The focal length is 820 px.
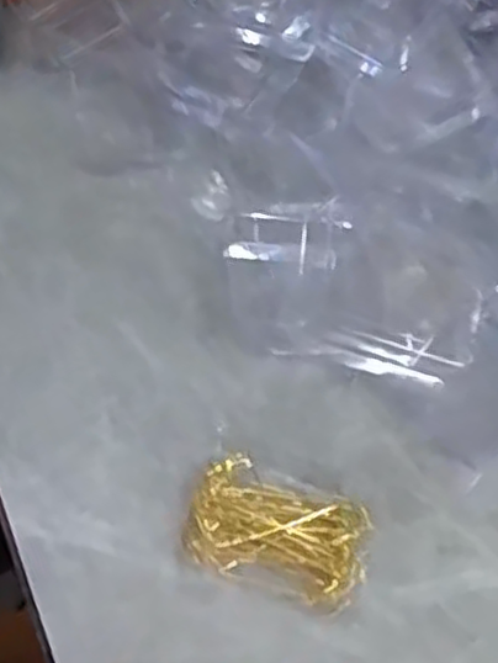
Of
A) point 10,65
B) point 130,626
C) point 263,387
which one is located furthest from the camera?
point 10,65

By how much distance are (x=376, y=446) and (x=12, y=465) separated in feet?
0.55

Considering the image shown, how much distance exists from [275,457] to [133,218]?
14.8cm

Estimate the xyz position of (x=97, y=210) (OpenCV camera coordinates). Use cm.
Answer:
(-8.4, -6.7, 44.9)

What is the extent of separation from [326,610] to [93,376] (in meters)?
0.14

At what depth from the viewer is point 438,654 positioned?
1.227 ft

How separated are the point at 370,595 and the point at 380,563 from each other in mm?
14

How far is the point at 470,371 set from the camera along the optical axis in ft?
1.41

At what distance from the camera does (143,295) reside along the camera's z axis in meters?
0.42

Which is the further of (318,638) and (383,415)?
(383,415)

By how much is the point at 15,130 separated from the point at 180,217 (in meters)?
0.11

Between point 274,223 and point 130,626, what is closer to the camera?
point 130,626

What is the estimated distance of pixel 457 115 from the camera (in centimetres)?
45.7

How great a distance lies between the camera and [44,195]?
446mm

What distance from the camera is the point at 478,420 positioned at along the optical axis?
1.381 feet

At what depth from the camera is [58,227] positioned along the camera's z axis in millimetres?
438

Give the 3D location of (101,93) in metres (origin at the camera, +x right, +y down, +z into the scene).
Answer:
(-0.088, -0.143, 0.475)

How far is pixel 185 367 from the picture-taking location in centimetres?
40.9

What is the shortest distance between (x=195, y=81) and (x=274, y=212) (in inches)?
3.79

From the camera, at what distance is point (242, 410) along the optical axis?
403 millimetres

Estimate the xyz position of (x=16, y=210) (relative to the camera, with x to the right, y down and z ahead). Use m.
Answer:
(-0.127, -0.066, 0.438)

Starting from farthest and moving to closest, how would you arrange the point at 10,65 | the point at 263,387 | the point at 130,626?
1. the point at 10,65
2. the point at 263,387
3. the point at 130,626
